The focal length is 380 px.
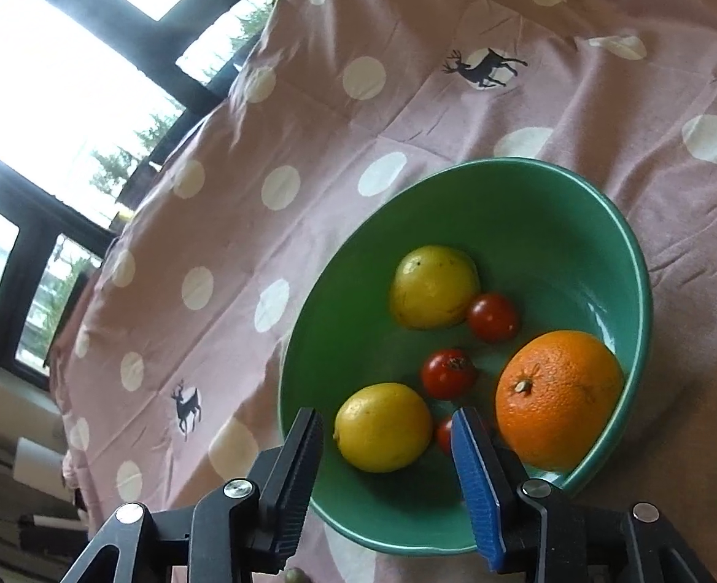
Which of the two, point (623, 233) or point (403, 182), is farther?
point (403, 182)

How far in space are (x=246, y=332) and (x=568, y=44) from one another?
1.752 feet

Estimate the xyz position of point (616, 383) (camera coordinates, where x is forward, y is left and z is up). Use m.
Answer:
(0.120, -0.100, -0.035)

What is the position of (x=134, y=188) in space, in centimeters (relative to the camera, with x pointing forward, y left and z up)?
(116.0, 81.1, 37.9)

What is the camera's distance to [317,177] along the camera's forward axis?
50.6 centimetres

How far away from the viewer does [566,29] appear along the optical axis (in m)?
0.33

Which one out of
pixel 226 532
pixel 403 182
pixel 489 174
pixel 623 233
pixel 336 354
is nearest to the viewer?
pixel 226 532

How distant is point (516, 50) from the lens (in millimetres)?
370

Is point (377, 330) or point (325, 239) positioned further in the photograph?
point (325, 239)

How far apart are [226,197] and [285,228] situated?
0.14 meters

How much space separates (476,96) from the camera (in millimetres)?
392

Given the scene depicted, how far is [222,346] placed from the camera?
0.48m

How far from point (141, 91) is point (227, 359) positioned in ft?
3.56

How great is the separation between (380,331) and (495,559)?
205 mm

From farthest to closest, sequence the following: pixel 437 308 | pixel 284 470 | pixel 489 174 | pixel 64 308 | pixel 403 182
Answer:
pixel 64 308, pixel 403 182, pixel 437 308, pixel 489 174, pixel 284 470

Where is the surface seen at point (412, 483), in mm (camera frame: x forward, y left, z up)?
(197, -30, -110)

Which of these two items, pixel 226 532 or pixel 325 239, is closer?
pixel 226 532

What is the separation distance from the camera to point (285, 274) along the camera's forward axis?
45.6 centimetres

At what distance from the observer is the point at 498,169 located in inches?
7.32

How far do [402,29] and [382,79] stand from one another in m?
0.08

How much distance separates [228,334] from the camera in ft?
1.59

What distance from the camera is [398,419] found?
19.3 cm

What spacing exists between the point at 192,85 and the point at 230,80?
14.9 cm
